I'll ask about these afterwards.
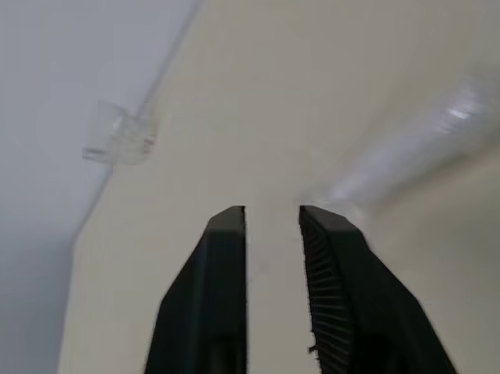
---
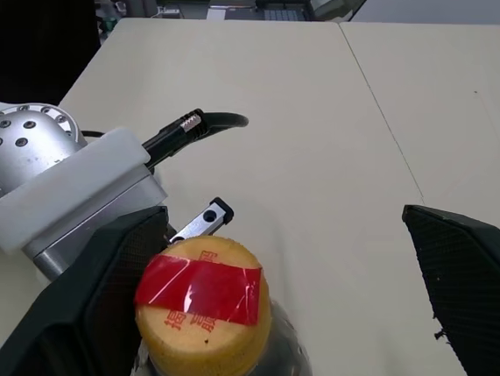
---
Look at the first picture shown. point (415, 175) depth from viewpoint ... 17.0 centimeters
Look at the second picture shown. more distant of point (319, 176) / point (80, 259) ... point (319, 176)
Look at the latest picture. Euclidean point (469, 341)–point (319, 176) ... 26.4 centimeters
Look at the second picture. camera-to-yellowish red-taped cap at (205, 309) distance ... 7.6 centimeters
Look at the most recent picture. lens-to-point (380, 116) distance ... 40.6 centimeters
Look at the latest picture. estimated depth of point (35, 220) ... 12.0 centimeters
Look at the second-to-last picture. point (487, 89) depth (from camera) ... 15.2 centimeters
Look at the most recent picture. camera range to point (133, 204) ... 13.9 centimeters
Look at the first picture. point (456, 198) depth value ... 15.3 centimeters
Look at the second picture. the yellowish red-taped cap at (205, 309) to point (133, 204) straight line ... 7.6 centimeters
